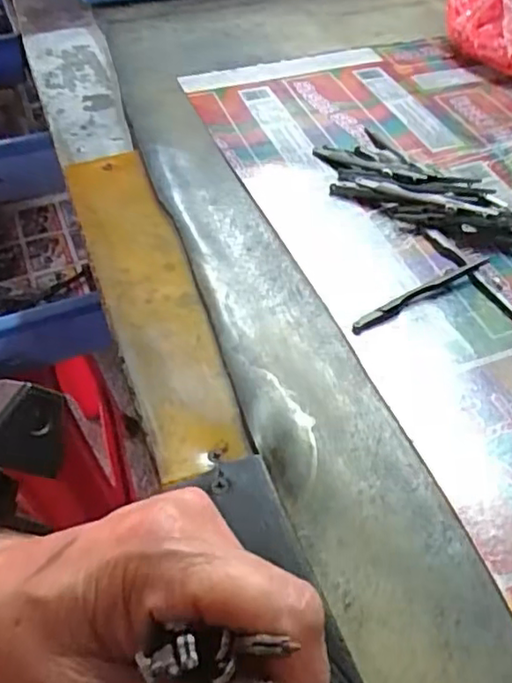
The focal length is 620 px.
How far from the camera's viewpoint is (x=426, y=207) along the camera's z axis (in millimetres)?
410

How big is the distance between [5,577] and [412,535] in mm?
165

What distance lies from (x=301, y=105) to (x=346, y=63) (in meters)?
0.090

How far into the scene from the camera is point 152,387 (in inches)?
12.78

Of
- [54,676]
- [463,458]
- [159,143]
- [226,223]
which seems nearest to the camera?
[54,676]

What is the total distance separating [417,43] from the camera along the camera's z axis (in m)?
0.610

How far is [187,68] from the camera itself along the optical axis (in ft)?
1.925

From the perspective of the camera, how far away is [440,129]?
19.58 inches

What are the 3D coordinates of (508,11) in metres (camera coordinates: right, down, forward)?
(0.228, -0.300, 0.531)

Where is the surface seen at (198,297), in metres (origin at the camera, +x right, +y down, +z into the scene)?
(-0.034, -0.027, 0.374)

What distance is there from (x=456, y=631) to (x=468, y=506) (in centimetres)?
5.5

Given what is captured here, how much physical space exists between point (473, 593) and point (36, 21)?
0.712 metres

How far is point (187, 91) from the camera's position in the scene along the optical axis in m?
0.555

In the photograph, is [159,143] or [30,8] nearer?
[159,143]

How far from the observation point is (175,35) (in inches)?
24.80

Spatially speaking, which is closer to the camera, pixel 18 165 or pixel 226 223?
pixel 226 223

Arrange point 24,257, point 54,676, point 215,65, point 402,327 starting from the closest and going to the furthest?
point 54,676, point 402,327, point 215,65, point 24,257

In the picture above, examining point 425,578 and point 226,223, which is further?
point 226,223

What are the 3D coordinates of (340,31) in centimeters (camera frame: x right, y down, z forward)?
(8.9, -32.6, 62.9)

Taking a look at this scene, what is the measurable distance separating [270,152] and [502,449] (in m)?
0.296

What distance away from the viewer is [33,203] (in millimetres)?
718

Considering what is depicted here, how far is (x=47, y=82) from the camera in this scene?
573mm

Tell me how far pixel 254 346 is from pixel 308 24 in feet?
1.494
